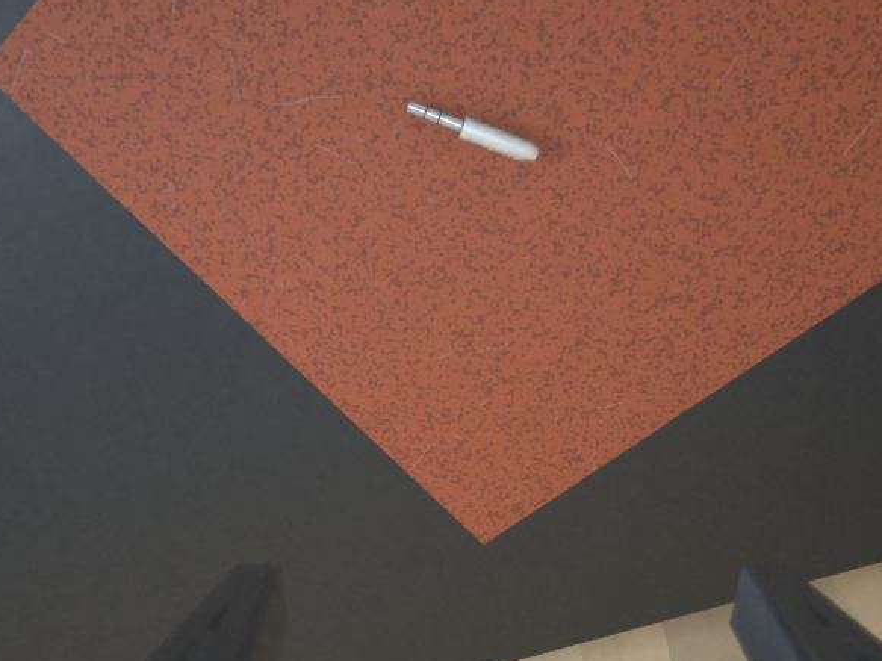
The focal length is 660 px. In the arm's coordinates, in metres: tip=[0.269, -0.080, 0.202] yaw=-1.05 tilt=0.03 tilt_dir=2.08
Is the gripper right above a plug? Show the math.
Plug: pixel (481, 133)
Where the gripper would land: (475, 185)
Gap right in the picture ~ 0.002 m
Gap up in the picture ~ 0.029 m
Picture right, in the arm's axes = (cos(yaw), sin(yaw)) = (cos(-1.05), sin(-1.05)) = (0.498, -0.867)
Picture up, in the arm's axes = (-sin(yaw), cos(yaw)) = (0.867, 0.498)
Move = gap right * picture right + gap up * picture up = 0.002 * (0.498, -0.867) + 0.029 * (0.867, 0.498) = (0.026, 0.013) m
Target = tip + move = (0.269, -0.080) + (0.026, 0.013) = (0.295, -0.067) m
Length of the move = sqrt(0.026**2 + 0.013**2) = 0.029 m
Lined up (within 0.02 m)? 0.029 >= 0.02, so no
